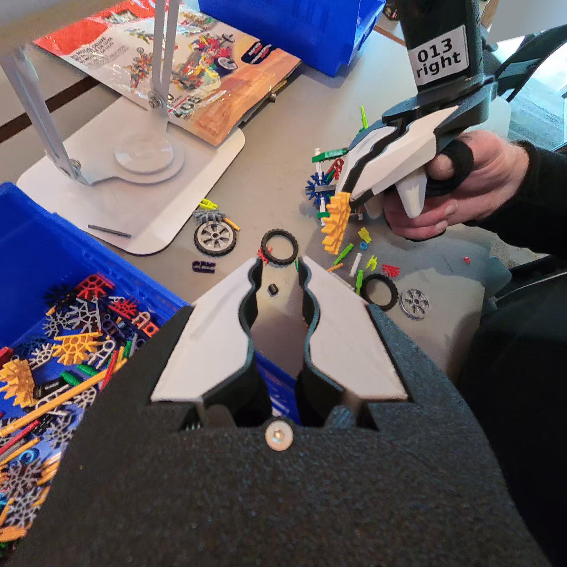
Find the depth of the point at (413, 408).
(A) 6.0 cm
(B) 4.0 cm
(A)
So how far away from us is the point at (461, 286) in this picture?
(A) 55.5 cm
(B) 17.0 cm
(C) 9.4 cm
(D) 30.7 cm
(D)
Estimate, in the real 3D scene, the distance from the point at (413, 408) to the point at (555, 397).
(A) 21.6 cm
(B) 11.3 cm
(A)
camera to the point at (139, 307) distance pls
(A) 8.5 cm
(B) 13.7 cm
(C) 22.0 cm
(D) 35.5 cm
(C)
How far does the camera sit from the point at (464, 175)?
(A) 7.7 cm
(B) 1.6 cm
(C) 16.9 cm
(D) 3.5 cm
(C)
